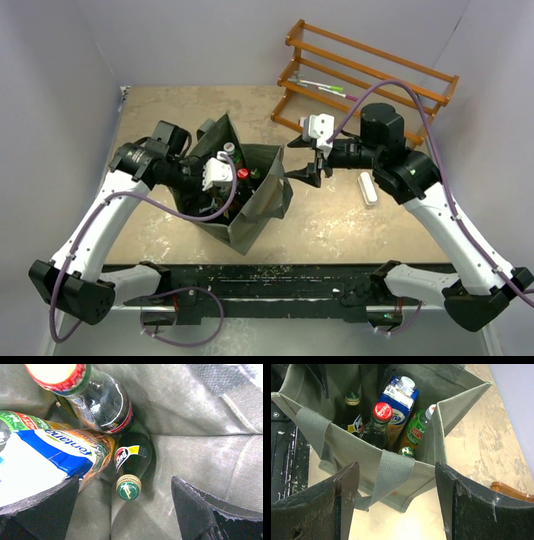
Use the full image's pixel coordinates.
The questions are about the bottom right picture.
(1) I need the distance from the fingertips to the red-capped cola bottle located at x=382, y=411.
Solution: roughly 11.9 cm
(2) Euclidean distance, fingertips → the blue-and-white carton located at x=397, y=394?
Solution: roughly 20.7 cm
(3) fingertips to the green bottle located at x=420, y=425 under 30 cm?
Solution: yes
